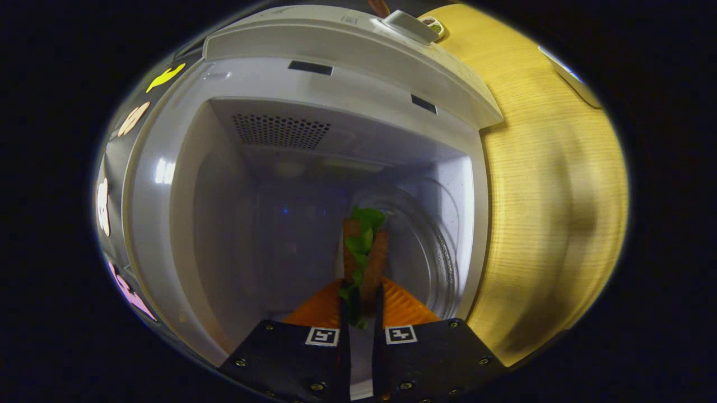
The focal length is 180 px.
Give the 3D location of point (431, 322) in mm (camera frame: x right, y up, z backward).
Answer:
(33, -62, -61)

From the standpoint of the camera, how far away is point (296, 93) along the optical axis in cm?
6.3

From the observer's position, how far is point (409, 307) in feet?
0.27

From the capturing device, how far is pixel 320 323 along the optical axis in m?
0.07

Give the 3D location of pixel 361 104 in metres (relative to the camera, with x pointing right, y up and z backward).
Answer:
(0.001, 0.058, -0.077)

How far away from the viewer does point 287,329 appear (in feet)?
0.18

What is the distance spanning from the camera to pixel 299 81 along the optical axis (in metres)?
0.06

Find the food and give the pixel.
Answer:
(364, 246)

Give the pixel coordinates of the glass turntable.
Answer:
(434, 252)

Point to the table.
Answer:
(538,224)

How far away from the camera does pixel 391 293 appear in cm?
10.3

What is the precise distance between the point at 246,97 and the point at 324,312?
0.13m

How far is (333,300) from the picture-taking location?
0.09 metres

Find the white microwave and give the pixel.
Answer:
[168,224]

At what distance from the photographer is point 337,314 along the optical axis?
0.08m
